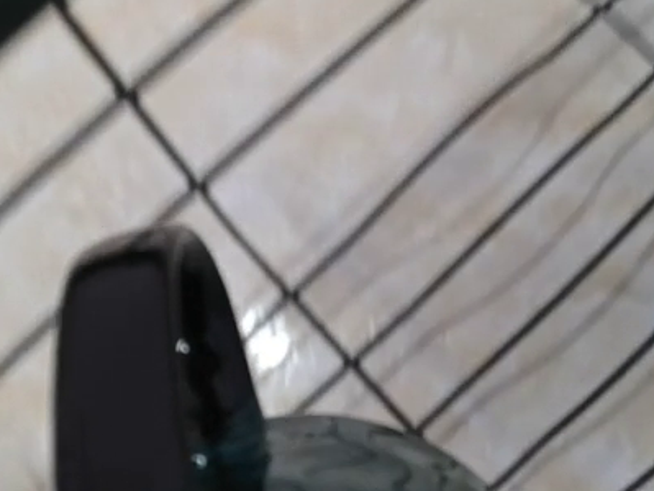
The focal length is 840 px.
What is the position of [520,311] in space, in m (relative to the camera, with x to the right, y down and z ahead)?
(0.060, 0.020, 0.257)

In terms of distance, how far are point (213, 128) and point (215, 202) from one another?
0.03 m

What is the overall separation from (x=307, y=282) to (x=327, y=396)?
0.121 ft

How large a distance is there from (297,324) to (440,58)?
103 millimetres

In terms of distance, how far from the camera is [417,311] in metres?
0.26

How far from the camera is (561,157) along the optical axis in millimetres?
268

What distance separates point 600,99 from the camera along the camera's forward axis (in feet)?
0.90

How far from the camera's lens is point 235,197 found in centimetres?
27.6

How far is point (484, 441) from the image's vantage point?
0.813ft

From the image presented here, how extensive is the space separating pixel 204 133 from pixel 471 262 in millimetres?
100

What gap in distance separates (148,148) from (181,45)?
0.04 m

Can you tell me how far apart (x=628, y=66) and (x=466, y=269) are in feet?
0.30

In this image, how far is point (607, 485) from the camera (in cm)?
24.1

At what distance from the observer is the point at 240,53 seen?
29.0cm

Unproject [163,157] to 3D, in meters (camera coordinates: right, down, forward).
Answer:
(-0.056, -0.030, 0.283)

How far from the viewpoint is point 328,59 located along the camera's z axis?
0.940ft

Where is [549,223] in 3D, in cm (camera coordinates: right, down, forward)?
(7.1, -0.7, 26.4)

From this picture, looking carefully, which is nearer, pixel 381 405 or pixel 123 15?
pixel 381 405

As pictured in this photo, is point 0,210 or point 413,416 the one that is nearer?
point 413,416

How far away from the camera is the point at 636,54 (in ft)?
0.91
